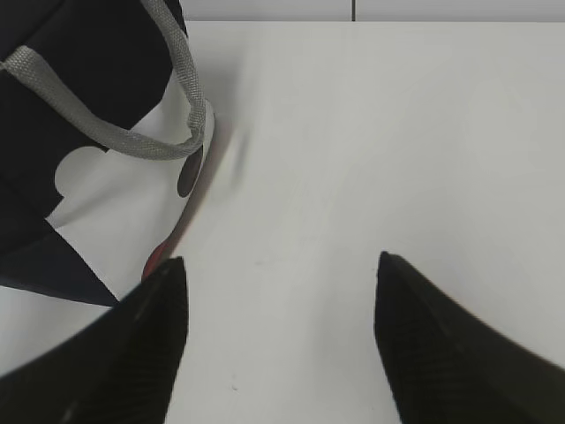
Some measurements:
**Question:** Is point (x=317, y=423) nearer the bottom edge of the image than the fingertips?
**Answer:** yes

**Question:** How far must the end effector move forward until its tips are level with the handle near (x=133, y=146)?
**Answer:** 196 mm

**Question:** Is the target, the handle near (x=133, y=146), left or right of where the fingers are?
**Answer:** left

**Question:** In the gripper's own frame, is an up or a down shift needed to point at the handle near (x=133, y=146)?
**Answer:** down

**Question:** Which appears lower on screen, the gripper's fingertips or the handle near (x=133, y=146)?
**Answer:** the gripper's fingertips

